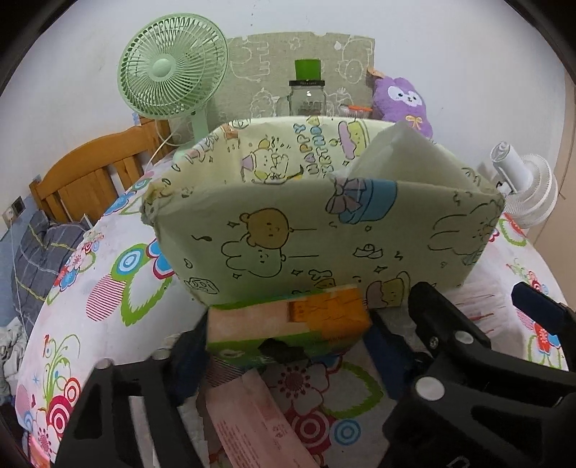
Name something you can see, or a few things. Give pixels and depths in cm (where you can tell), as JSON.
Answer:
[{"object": "green lid", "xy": [307, 70], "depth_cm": 31.3}, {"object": "pink packet", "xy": [252, 424], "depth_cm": 8.9}, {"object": "white foam sheet", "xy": [396, 154], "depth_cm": 8.8}, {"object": "pale green cartoon-print storage box", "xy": [306, 230], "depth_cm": 9.3}, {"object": "green fan", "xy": [172, 68]}, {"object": "wooden chair", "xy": [93, 169]}]

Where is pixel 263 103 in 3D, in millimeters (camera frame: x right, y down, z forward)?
(-68, -372, 466)

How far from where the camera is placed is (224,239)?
3.75 inches

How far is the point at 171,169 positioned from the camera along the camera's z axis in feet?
0.349

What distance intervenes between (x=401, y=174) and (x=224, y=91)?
548 millimetres

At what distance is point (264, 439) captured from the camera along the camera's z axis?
0.082 m

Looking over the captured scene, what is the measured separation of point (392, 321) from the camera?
0.444 ft

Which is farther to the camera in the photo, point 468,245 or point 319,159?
point 319,159

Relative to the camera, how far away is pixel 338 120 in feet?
0.602

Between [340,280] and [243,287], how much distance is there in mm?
53

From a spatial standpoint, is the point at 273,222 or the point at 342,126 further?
the point at 342,126

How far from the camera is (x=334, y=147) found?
0.655 ft

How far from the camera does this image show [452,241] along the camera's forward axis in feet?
0.313

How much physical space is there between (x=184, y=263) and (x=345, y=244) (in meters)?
0.080

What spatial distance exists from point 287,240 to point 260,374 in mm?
81

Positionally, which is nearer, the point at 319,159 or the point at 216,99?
the point at 319,159

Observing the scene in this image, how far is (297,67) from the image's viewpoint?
0.314 meters

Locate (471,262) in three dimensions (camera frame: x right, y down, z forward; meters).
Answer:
(0.116, 0.007, 0.108)
